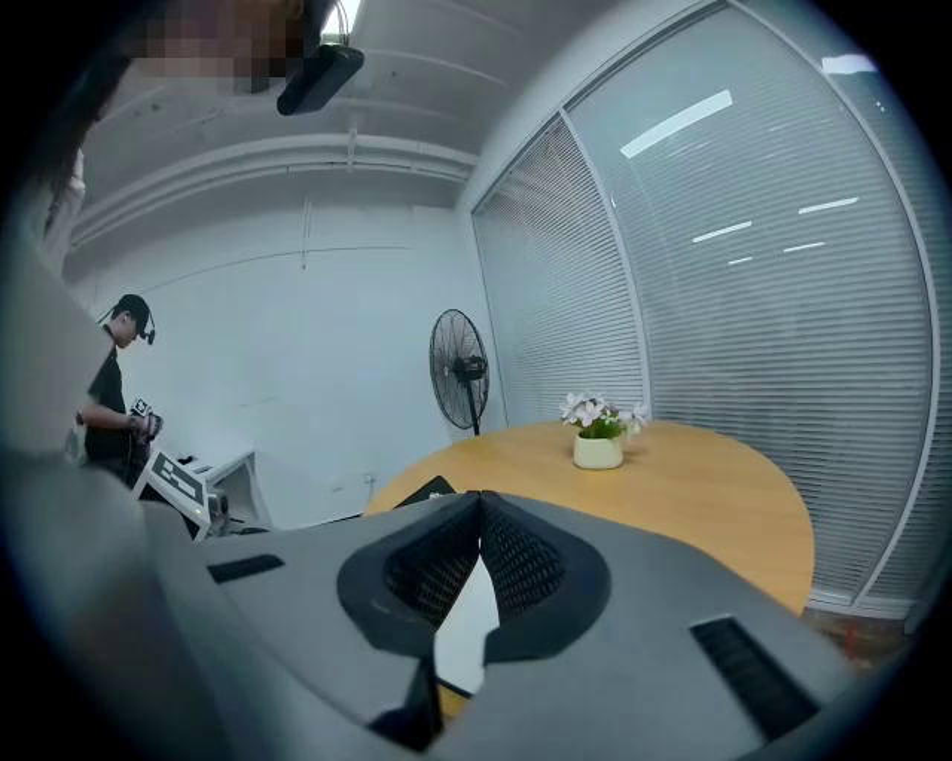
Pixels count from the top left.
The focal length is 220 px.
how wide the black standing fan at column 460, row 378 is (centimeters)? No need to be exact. Edge to edge, the black standing fan at column 460, row 378 spans 36 centimetres.
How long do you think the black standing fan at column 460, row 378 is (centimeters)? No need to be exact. The real-world length of the black standing fan at column 460, row 378 comes to approximately 79 centimetres.
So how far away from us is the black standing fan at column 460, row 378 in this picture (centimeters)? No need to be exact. Judging by eye, the black standing fan at column 460, row 378 is 146 centimetres from the camera.
